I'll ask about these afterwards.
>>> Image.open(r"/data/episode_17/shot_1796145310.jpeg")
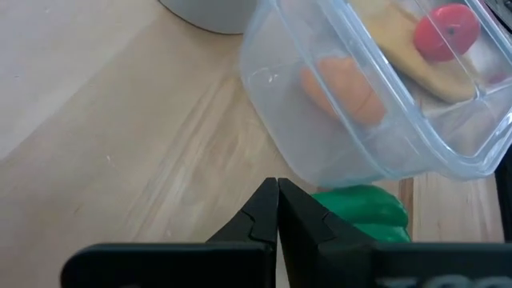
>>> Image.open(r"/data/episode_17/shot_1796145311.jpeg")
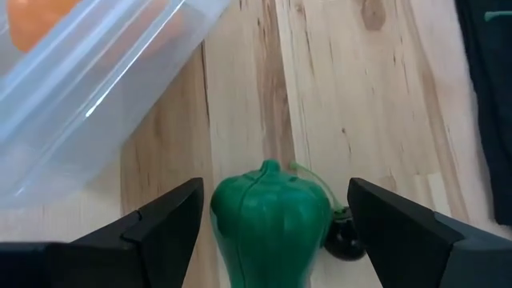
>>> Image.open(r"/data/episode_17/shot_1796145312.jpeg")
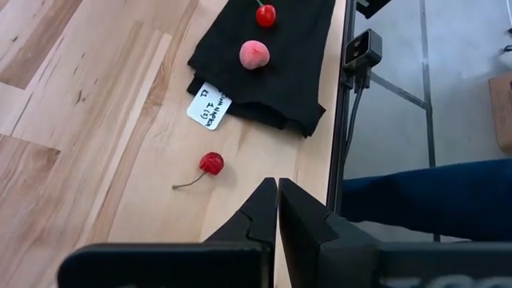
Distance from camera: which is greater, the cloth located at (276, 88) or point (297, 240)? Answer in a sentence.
In this photo, of the cloth located at (276, 88) and point (297, 240), the more distant one is the cloth located at (276, 88).
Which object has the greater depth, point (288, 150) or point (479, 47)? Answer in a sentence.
Of the pair point (288, 150) and point (479, 47), the one farther out is point (479, 47).
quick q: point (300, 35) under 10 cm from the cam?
Nope
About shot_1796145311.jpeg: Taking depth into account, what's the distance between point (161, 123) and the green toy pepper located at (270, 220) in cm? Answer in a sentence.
The estimated distance from the green toy pepper located at (270, 220) to point (161, 123) is 8.3 cm.
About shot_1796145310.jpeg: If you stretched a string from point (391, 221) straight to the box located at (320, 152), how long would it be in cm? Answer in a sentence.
The estimated distance from the box located at (320, 152) to point (391, 221) is 4.9 cm.
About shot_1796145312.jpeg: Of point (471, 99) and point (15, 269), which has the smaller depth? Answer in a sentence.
Of the two, point (471, 99) and point (15, 269), the one nearest the camera is point (15, 269).
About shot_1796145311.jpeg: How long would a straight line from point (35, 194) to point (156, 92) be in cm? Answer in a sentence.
In the real scene, point (35, 194) and point (156, 92) are separated by 7.4 cm, point to point.
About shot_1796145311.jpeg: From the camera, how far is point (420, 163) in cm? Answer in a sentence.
Seen from the camera, point (420, 163) lies at a depth of 15.5 cm.
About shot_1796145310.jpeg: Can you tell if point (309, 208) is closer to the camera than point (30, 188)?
Yep
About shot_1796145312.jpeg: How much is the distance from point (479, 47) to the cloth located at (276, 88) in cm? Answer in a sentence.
The 3D distance between point (479, 47) and the cloth located at (276, 88) comes to 350.5 cm.
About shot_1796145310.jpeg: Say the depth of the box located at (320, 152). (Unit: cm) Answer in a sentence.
The camera depth at the box located at (320, 152) is 14.7 cm.
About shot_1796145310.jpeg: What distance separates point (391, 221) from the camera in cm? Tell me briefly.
The camera depth at point (391, 221) is 12.4 cm.
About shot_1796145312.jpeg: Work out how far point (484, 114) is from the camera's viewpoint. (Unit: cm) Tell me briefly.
Point (484, 114) appears at a camera distance of 240.2 cm.
